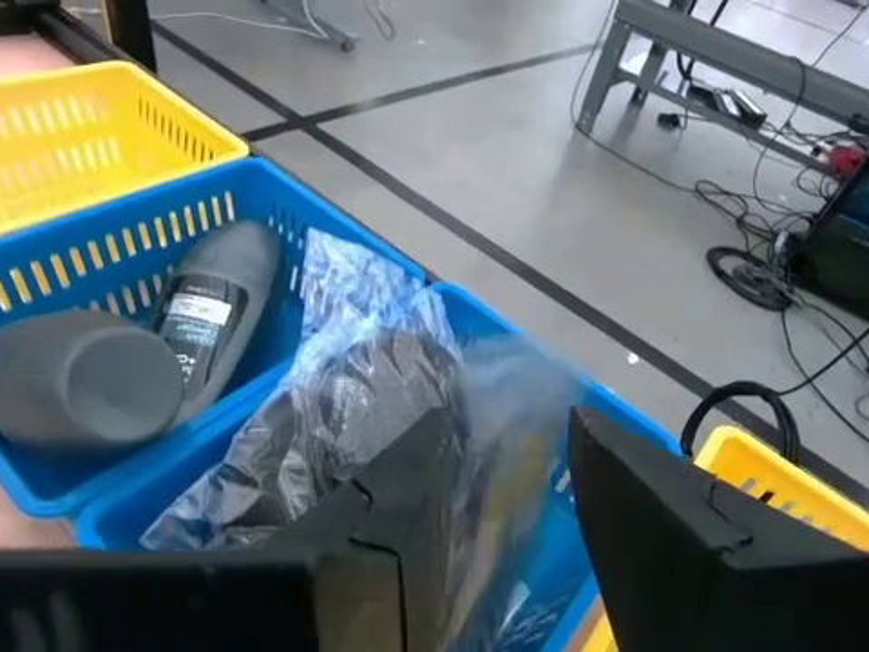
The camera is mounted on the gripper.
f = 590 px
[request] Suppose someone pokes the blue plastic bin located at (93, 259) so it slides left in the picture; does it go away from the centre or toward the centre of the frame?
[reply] away from the centre
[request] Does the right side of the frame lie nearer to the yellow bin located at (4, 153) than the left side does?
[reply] no
